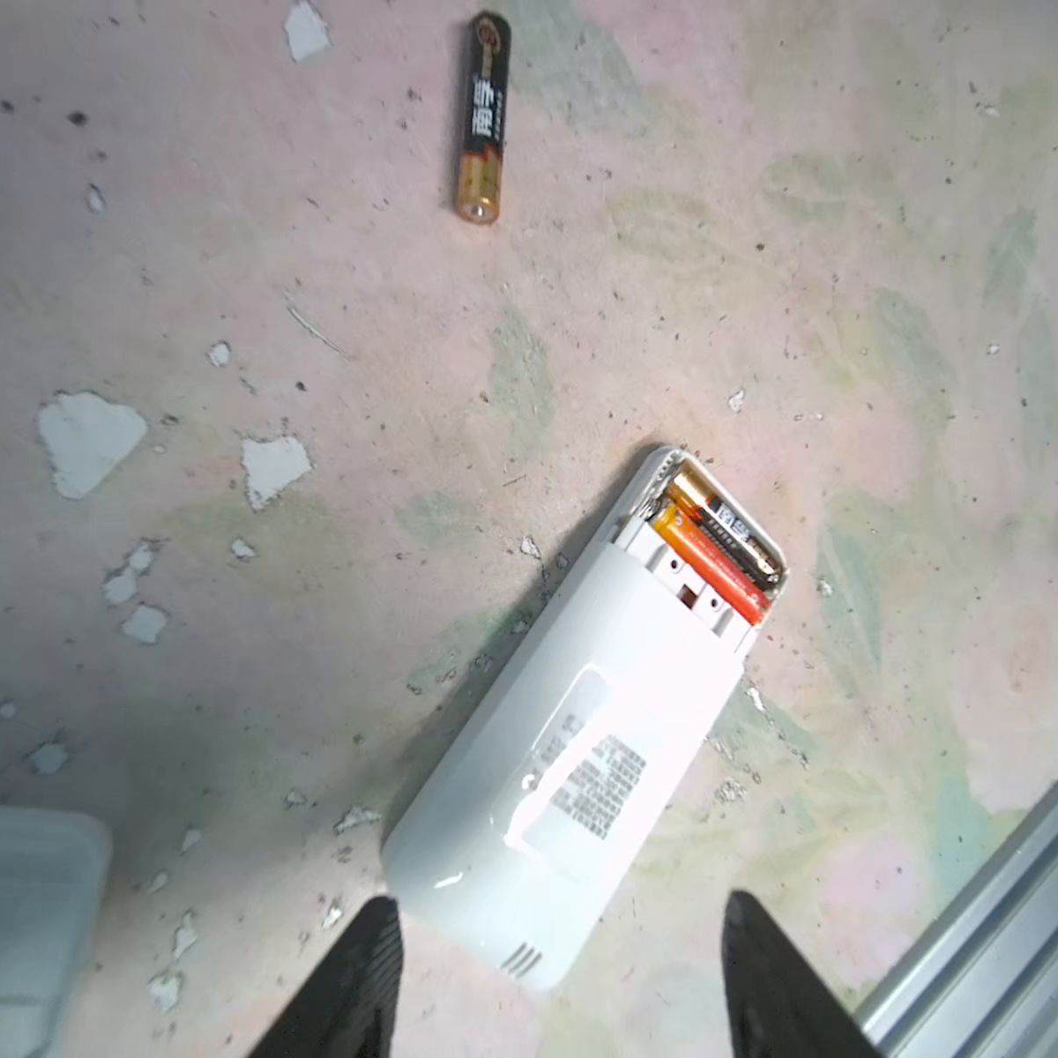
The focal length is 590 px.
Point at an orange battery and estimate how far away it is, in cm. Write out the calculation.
Location: (674, 526)
Endpoints: (660, 512), (762, 614)
Apparent span = sqrt((762 - 660)**2 + (614 - 512)**2) = 144 px
Physical span ~ 4.1 cm
Distance = focal length * physical span / apparent span = 590 * 4.1 / 144 = 16.8 cm
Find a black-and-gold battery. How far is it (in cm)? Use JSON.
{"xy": [486, 71], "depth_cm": 14.2}
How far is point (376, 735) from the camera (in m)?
0.145
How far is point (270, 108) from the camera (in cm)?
13.5
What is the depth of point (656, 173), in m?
0.168
